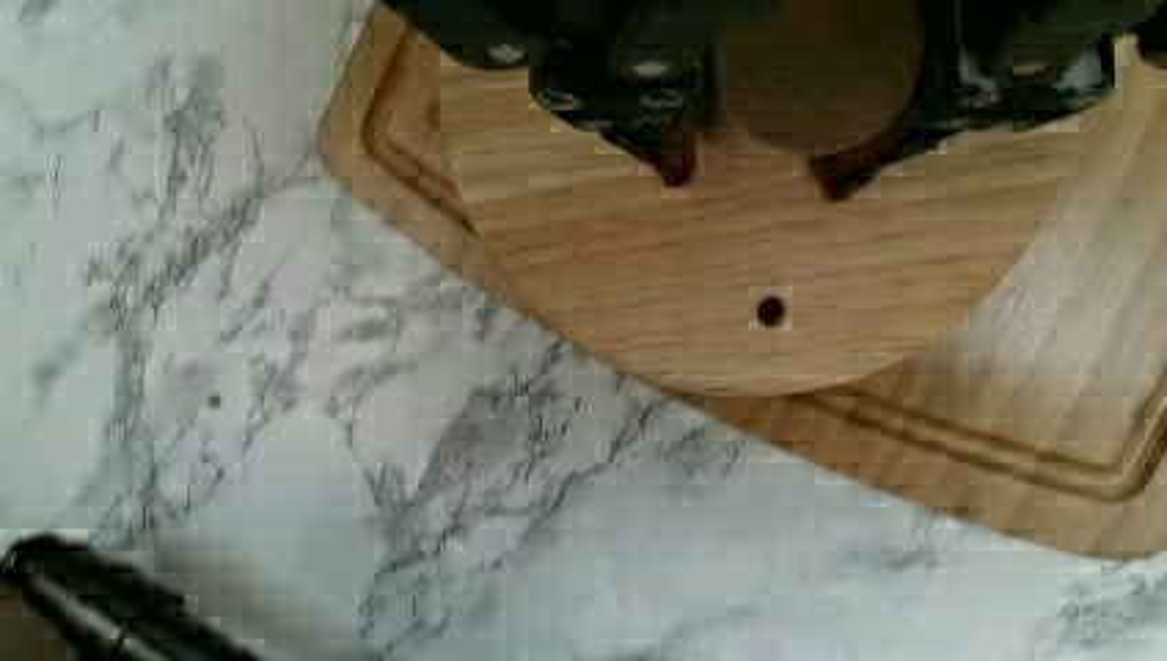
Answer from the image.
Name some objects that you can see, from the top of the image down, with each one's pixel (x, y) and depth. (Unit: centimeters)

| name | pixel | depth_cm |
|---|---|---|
| wooden cutting board | [1041, 417] | 24.0 |
| black cylindrical object | [100, 607] | 23.9 |

